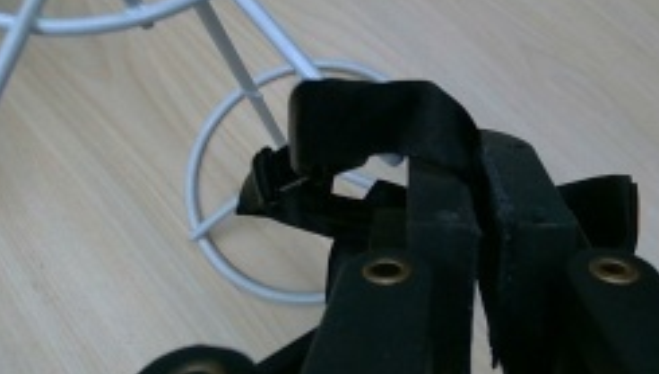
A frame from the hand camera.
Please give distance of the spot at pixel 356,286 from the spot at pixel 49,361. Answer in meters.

0.292 meters.

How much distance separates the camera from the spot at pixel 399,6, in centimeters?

35.2 centimeters.

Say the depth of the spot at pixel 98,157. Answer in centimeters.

35.0 centimeters.

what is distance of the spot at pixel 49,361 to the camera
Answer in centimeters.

31.6 centimeters.

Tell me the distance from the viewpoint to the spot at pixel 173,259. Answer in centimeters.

32.3 centimeters.

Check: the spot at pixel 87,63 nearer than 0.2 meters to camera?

No.

